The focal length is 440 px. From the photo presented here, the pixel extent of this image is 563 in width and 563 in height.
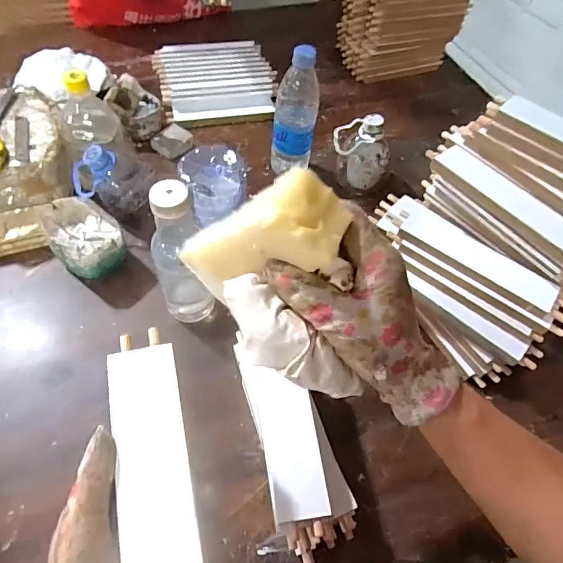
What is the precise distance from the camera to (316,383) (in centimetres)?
26.8

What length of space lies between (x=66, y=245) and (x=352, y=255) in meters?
0.460

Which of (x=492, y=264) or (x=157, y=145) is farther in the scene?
(x=157, y=145)

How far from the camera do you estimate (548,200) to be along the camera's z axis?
497 mm

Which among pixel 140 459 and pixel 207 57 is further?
pixel 207 57

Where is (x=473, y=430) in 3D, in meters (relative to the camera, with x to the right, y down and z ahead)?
(0.117, 0.091, 0.267)

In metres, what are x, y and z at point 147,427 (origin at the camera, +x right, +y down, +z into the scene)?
(-0.088, 0.096, 0.286)

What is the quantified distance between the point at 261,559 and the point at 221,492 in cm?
7.6

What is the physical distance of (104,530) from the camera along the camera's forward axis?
0.254 m

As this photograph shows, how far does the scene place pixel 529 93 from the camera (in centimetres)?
148.1

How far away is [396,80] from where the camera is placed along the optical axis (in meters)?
0.909

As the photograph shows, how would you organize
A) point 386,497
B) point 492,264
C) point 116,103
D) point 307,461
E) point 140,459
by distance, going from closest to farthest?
1. point 140,459
2. point 307,461
3. point 386,497
4. point 492,264
5. point 116,103

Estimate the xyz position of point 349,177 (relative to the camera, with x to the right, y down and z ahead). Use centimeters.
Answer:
(11.5, -17.5, 73.7)

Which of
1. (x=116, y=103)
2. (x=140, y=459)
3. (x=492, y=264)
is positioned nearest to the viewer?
(x=140, y=459)

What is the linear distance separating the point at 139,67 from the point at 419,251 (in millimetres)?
713

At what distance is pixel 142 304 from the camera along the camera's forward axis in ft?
1.940

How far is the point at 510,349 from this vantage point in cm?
51.3

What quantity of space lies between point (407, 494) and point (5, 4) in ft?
6.539

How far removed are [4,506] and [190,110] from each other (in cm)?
67.0

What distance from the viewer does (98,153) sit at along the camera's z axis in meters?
0.589

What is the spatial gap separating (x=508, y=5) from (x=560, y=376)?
1470mm

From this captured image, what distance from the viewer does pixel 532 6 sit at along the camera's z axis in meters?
1.419

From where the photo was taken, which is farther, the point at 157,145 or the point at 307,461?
the point at 157,145
